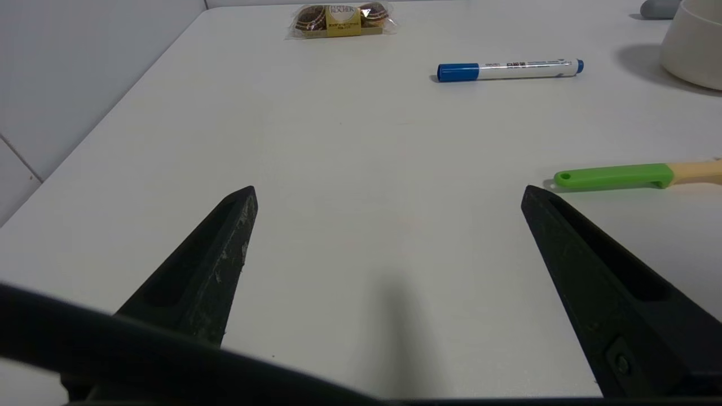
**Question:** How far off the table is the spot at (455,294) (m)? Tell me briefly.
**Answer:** It's 0.000 meters up.

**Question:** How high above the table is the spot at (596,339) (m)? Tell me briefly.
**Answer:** It's 0.095 meters up.

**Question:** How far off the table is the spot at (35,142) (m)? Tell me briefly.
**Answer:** It's 0.024 meters up.

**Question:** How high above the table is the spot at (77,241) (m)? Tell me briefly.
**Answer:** It's 0.000 meters up.

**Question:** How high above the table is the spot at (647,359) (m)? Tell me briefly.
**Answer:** It's 0.107 meters up.

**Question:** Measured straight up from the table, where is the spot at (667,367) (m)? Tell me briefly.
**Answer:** Its height is 0.110 meters.

